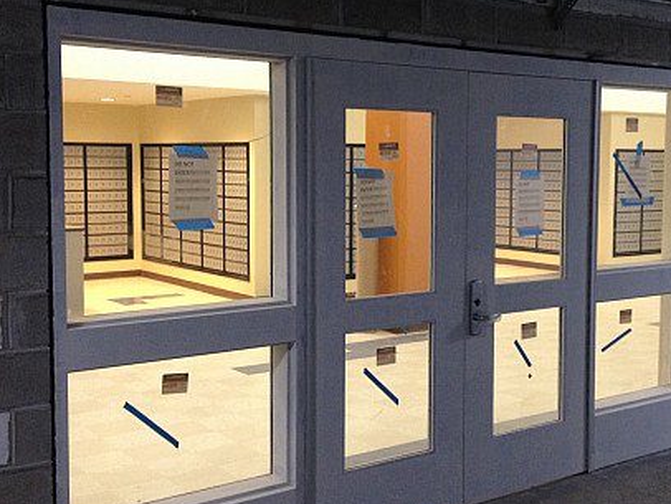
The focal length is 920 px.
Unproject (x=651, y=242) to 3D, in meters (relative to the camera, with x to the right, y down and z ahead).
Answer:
(1.79, -0.06, 5.09)

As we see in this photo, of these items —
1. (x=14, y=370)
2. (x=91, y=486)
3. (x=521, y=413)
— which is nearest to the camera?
(x=14, y=370)

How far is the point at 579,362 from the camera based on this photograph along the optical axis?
464cm

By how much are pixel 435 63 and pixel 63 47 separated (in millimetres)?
1568

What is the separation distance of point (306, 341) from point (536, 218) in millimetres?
1418

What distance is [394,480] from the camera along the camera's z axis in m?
4.02

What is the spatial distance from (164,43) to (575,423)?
2.79 metres

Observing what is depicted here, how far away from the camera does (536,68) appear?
4322 millimetres

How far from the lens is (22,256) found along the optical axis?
308cm

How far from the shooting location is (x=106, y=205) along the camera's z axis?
361 cm

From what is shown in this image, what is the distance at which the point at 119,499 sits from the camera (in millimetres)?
3703

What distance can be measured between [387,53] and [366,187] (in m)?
0.57

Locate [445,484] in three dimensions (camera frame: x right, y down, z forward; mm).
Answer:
(504, 1067, 4188)

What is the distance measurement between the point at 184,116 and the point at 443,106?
46.3 inches

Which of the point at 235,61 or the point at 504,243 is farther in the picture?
the point at 504,243

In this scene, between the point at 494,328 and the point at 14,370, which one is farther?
the point at 494,328

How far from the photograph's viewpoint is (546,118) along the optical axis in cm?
441

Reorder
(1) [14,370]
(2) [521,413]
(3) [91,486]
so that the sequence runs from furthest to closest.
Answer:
(2) [521,413] > (3) [91,486] > (1) [14,370]

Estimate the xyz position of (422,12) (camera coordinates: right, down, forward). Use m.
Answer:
(0.37, -1.04, 3.93)

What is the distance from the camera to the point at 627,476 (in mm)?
4680

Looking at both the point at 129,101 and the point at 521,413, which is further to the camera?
the point at 521,413

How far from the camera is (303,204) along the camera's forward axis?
3.71m

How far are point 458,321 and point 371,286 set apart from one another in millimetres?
525
